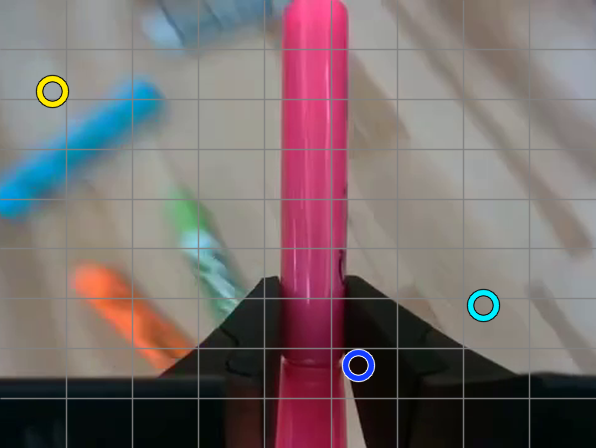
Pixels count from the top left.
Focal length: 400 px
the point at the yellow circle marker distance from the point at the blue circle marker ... 284 mm
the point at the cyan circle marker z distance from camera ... 203 mm
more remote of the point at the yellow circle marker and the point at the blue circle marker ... The point at the yellow circle marker
